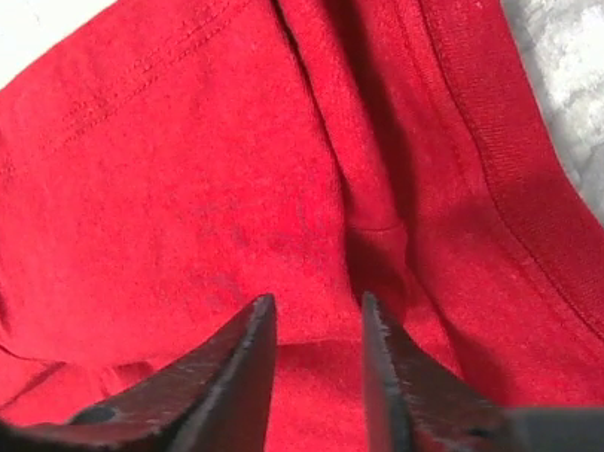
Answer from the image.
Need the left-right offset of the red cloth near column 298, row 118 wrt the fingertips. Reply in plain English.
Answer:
0.3 inches left, approximately.
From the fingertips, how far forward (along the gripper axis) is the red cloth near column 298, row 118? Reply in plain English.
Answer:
The red cloth near column 298, row 118 is 2.3 inches ahead.
